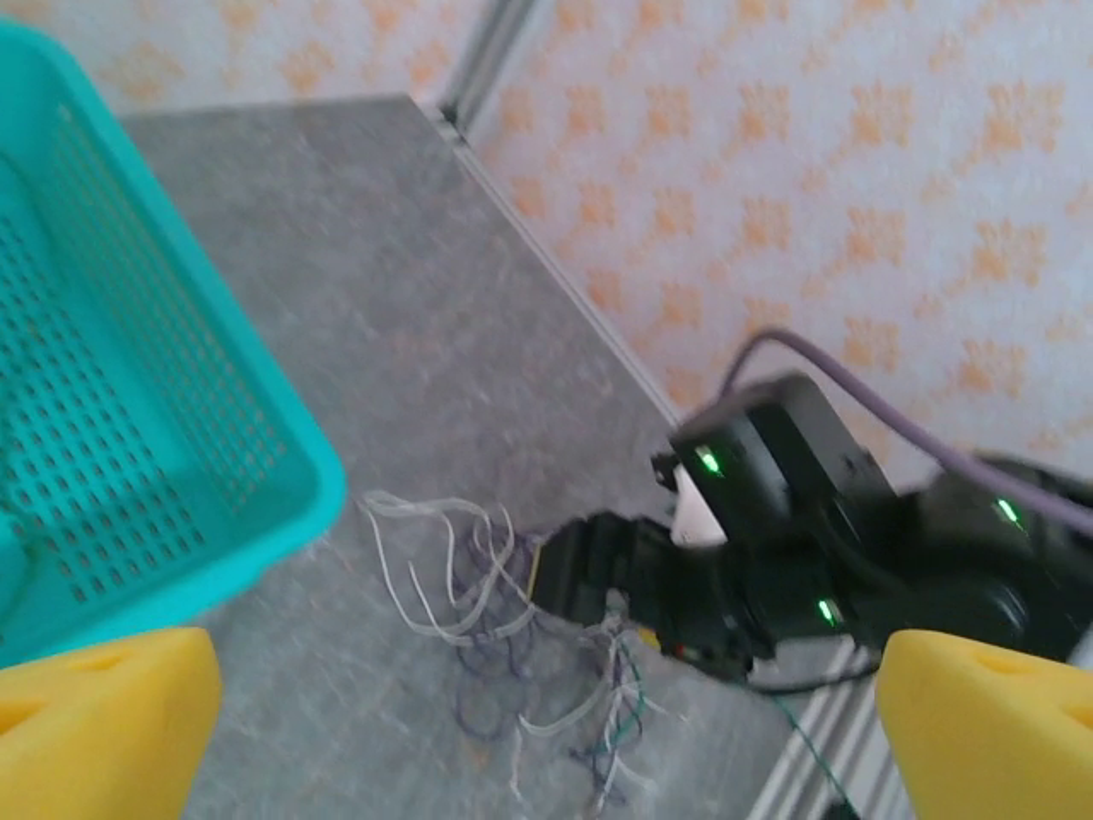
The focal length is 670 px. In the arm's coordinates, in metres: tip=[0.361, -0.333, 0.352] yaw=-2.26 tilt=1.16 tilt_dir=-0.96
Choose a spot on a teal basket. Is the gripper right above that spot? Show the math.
Teal basket: pixel (168, 468)
Where the gripper would land: below the picture
Error right in the picture ≈ -0.071 m
Error up in the picture ≈ 0.180 m
Picture right, in the arm's axes = (cos(yaw), sin(yaw)) = (cos(-2.26), sin(-2.26)) = (-0.636, -0.772)
Picture up, in the arm's axes = (-sin(yaw), cos(yaw)) = (0.772, -0.636)
Move = error right · picture right + error up · picture up = -0.071 · (-0.636, -0.772) + 0.180 · (0.772, -0.636) = (0.184, -0.060) m
Goal = tip + move = (0.361, -0.333) + (0.184, -0.060) = (0.545, -0.393) m
Length of the move = √(0.184² + (-0.060)²) = 0.194 m
Lined up (within 0.02 m)? 0.194 ≥ 0.02, so no
